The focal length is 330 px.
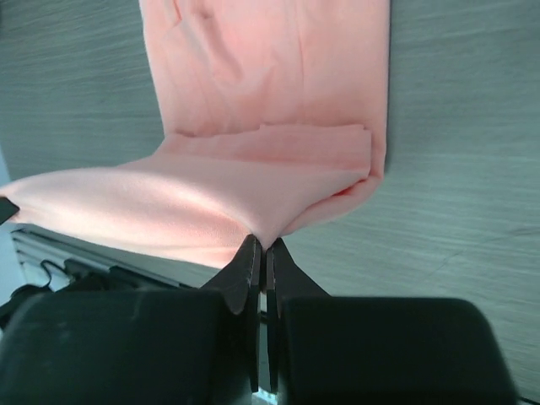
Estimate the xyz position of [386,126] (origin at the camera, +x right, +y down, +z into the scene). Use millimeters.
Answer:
(91, -60, 263)

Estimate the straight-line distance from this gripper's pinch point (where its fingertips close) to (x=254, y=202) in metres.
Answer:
0.02

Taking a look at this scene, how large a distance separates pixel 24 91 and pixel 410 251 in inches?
23.54

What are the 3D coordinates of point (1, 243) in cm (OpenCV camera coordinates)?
(-58.2, 8.9, 70.4)

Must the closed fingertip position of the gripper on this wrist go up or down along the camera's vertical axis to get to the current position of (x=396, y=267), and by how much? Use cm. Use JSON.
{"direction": "down", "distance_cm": 4.2}

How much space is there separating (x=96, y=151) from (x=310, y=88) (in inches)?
13.32

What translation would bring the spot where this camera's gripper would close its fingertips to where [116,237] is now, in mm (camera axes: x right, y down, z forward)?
(-89, 3, 46)

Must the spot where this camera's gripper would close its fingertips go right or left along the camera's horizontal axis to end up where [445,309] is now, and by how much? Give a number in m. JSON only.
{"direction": "right", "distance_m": 0.021}

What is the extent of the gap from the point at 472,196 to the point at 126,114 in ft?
1.27

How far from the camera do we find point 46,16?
0.43 metres

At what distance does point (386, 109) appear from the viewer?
26.0 cm

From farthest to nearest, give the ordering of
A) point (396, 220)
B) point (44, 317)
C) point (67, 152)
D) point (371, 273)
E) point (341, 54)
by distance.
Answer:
point (67, 152) → point (371, 273) → point (396, 220) → point (341, 54) → point (44, 317)

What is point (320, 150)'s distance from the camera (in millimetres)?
281

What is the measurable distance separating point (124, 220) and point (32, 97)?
0.46 m

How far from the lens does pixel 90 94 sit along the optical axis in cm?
43.8

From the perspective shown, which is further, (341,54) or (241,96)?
(241,96)

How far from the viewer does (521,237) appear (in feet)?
0.80

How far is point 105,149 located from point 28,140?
0.683 ft

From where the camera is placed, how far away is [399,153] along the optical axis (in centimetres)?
26.7

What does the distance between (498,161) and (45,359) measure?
0.28 m

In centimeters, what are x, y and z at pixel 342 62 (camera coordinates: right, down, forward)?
(5.7, -11.2, 26.6)

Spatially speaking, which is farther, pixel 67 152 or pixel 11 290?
pixel 11 290

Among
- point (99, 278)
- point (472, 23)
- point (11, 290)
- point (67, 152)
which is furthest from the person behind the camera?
point (11, 290)

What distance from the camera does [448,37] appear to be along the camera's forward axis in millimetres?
226

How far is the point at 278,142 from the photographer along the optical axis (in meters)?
0.30

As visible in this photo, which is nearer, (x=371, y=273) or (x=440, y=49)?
(x=440, y=49)

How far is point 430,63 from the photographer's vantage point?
0.24 meters
